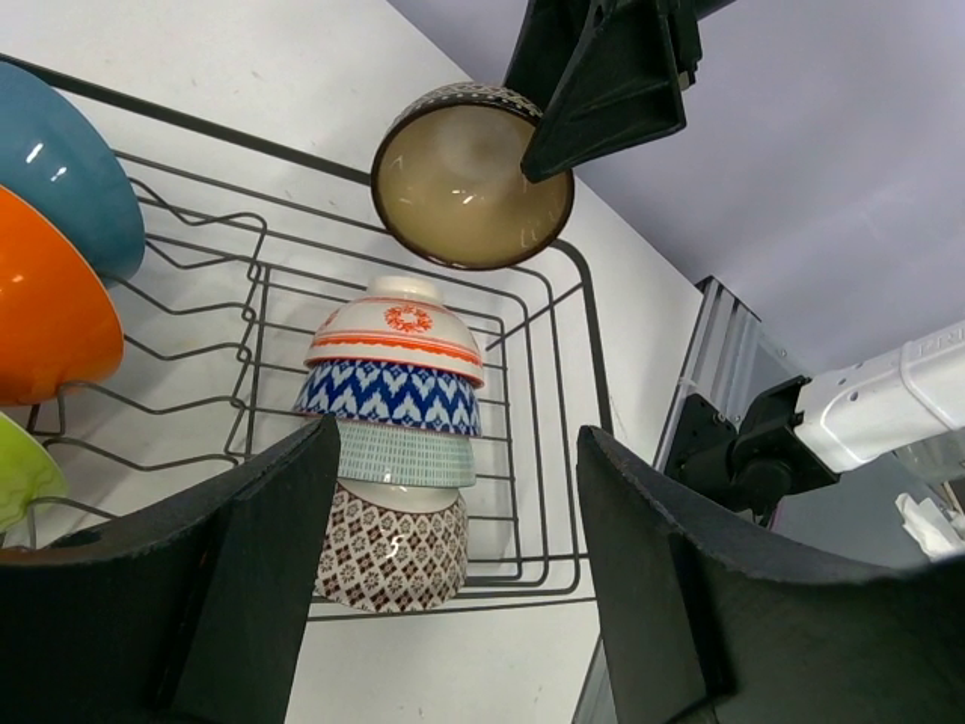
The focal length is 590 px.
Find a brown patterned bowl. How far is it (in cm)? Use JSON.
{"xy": [394, 554], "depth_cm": 29.4}
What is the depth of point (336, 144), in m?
0.51
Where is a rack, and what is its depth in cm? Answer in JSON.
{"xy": [246, 267], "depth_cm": 42.3}
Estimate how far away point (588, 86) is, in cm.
27.2
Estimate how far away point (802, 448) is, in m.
0.45
